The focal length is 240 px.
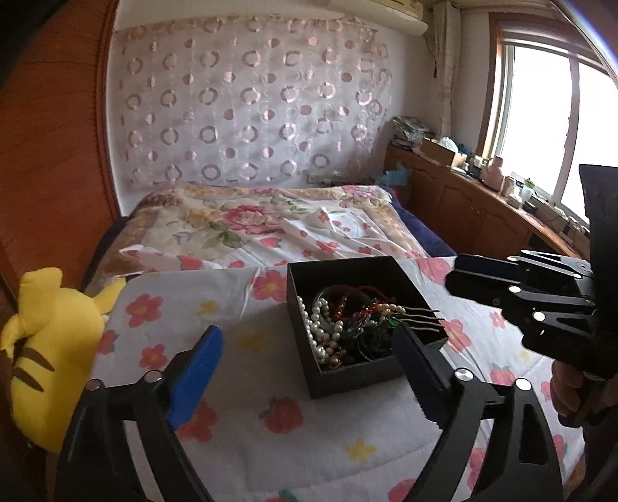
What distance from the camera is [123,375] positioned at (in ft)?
0.545

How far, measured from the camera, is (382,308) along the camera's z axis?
0.723 ft

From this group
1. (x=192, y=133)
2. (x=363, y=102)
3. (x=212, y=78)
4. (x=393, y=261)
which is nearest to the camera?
(x=393, y=261)

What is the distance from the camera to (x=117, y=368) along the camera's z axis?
170 mm

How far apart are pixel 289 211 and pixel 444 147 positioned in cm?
128.4

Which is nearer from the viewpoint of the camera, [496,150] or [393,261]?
[393,261]

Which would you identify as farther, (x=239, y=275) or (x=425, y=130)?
(x=425, y=130)

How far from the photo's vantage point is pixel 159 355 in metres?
0.197

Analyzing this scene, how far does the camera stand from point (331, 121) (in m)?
1.720

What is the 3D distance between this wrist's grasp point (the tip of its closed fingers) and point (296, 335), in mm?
107

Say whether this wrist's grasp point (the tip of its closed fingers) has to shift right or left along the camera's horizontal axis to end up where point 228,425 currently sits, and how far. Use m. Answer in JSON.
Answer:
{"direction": "left", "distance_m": 0.067}

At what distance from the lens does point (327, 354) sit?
0.205 meters

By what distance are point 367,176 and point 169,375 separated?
7.350 ft

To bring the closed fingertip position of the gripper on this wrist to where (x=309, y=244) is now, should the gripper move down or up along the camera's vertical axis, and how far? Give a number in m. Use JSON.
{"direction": "up", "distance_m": 0.098}

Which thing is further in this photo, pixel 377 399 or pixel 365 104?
pixel 365 104

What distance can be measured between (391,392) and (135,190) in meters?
2.204

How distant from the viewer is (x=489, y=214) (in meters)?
1.114

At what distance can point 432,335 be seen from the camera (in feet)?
0.633

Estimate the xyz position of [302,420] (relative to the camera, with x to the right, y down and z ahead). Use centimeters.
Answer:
(-0.5, 13.4, 17.0)

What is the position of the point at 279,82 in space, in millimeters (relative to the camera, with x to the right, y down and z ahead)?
(-224, -1381, 1424)

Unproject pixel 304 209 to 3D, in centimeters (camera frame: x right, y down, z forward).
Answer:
(-1.8, -24.6, 109.0)

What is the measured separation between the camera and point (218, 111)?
1441mm

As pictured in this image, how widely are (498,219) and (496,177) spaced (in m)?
0.393

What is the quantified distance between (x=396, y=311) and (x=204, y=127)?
6.199 feet

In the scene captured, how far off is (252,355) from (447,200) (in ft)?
5.561

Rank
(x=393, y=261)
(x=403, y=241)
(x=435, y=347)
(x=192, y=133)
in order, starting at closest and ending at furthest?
(x=435, y=347)
(x=393, y=261)
(x=403, y=241)
(x=192, y=133)

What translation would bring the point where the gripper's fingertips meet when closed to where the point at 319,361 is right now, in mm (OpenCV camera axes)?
(10, 52, 68)
